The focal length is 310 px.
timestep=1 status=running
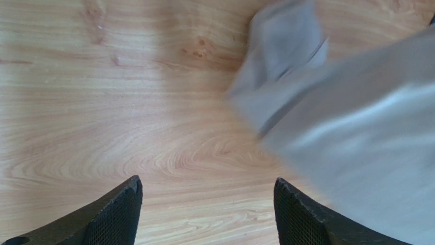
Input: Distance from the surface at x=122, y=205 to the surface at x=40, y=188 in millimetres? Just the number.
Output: 169
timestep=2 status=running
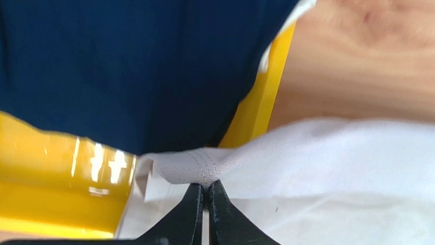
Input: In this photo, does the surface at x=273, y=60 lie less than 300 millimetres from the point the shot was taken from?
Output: Yes
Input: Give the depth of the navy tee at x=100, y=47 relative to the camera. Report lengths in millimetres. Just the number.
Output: 200
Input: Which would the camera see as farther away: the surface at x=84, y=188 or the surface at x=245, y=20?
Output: surface at x=84, y=188
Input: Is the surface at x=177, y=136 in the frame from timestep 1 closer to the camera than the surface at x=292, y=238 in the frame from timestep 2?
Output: Yes
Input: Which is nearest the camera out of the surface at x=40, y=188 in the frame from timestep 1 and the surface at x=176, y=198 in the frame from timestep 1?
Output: surface at x=40, y=188 in the frame from timestep 1
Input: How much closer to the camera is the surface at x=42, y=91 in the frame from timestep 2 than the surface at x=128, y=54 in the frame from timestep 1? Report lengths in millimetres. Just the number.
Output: 56
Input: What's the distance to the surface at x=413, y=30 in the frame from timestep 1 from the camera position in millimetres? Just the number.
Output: 453
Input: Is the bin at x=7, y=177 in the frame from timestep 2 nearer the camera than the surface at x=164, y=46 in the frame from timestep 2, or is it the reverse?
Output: surface at x=164, y=46 in the frame from timestep 2
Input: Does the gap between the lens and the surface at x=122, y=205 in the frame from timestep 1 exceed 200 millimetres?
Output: No
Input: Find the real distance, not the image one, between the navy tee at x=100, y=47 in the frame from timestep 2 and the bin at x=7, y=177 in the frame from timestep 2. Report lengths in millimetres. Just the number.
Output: 165
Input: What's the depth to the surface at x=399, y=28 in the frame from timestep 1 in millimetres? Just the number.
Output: 433
